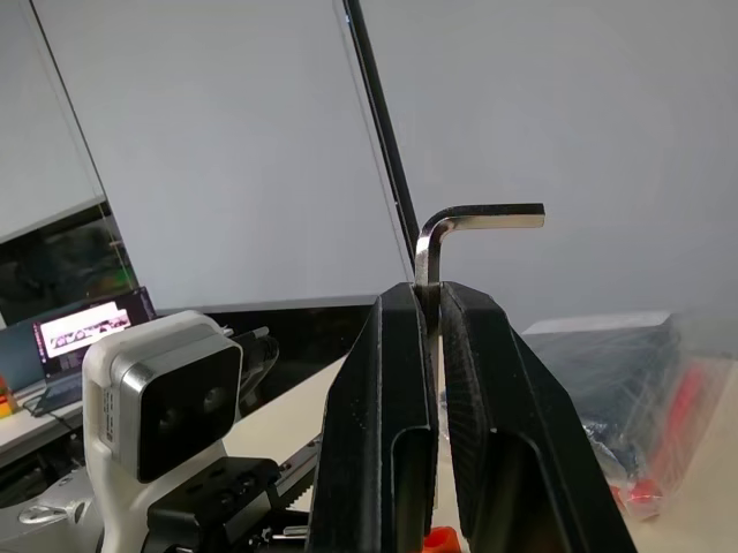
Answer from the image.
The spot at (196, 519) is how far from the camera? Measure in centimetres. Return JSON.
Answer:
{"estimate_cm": 14.2}
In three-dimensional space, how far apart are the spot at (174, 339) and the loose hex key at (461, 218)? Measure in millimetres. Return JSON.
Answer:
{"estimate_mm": 107}
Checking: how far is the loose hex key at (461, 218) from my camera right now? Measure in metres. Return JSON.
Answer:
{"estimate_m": 0.099}
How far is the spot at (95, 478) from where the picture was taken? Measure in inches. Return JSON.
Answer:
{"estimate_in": 5.8}
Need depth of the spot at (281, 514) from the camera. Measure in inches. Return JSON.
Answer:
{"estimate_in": 6.6}
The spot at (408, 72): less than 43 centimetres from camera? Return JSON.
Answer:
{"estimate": false}
